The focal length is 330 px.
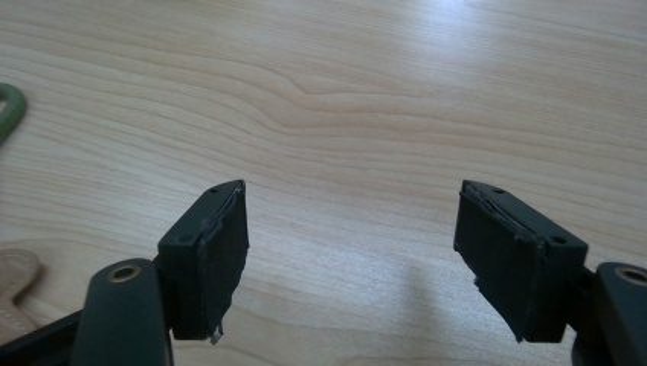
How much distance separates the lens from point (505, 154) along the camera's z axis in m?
0.154

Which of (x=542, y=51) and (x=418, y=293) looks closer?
(x=418, y=293)

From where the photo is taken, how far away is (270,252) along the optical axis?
13.3cm

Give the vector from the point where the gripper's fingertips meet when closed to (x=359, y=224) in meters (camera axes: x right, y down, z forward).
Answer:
(0.006, 0.011, 0.026)

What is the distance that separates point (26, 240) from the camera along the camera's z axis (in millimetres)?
139

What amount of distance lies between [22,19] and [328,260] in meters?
0.264

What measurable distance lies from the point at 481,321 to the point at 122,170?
166mm

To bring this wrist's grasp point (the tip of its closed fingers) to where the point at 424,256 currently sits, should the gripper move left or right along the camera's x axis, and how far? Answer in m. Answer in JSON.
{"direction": "right", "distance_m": 0.031}

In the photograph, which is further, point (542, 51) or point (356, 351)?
point (542, 51)

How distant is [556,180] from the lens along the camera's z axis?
0.481 feet

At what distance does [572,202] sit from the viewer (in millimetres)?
141

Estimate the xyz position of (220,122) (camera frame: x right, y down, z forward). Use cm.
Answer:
(-5.2, -3.1, 16.9)

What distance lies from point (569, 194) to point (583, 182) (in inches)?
0.40

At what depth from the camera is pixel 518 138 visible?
15.8 cm

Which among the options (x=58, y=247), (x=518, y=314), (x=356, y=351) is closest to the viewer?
(x=518, y=314)

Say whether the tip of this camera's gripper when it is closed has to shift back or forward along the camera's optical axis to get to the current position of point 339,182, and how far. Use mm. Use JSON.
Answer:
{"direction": "forward", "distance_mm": 37}

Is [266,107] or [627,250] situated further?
[266,107]

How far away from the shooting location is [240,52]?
0.643 ft

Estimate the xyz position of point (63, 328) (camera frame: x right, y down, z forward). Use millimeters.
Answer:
(-47, 26, 59)

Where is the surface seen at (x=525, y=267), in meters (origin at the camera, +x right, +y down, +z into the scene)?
(0.043, 0.018, 0.070)

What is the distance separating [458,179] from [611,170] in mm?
69

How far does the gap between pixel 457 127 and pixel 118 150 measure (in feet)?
0.548

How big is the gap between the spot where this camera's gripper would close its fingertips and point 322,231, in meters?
0.030

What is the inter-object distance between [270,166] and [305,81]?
0.057 m

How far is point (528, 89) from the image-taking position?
0.174 metres

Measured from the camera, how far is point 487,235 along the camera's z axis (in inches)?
3.26

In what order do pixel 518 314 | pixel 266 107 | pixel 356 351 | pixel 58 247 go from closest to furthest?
pixel 518 314, pixel 356 351, pixel 58 247, pixel 266 107
